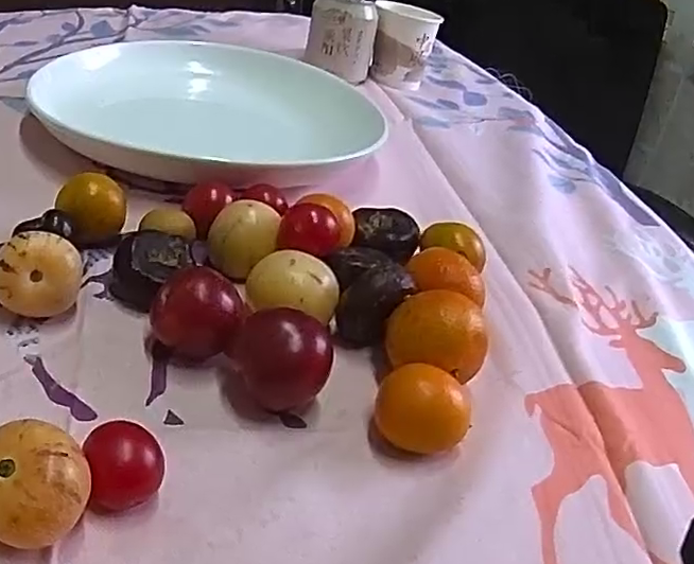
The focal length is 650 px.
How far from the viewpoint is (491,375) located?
1.056 feet

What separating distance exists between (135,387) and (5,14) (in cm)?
61.6

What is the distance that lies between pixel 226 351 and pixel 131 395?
0.046 meters

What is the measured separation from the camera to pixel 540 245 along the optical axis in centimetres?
44.2

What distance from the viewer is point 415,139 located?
56.0 centimetres

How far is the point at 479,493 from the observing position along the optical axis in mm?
255

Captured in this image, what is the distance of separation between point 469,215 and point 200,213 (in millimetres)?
206

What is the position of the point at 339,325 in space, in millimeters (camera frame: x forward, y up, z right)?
(304, -20, -4)

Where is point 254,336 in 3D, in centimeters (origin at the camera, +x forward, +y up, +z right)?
(25.2, -2.1, -3.6)

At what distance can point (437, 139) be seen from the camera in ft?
1.851

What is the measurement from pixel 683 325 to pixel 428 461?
0.273 m

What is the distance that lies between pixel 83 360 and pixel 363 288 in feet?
0.423

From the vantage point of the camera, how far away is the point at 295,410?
0.886 ft

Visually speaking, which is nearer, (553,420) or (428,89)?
(553,420)

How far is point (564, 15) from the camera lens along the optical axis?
1.437 metres

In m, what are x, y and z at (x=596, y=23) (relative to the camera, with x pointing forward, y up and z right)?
(1.475, 0.659, 0.657)

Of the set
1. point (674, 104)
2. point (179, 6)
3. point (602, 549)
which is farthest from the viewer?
point (674, 104)

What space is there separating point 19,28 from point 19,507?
61.6 centimetres

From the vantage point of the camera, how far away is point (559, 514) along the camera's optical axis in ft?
0.848

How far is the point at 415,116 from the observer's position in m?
0.602

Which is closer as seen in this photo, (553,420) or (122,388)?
(122,388)

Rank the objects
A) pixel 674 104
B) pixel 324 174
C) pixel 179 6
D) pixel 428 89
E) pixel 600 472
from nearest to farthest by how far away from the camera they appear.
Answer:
pixel 600 472, pixel 324 174, pixel 428 89, pixel 179 6, pixel 674 104

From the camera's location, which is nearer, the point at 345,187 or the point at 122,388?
the point at 122,388
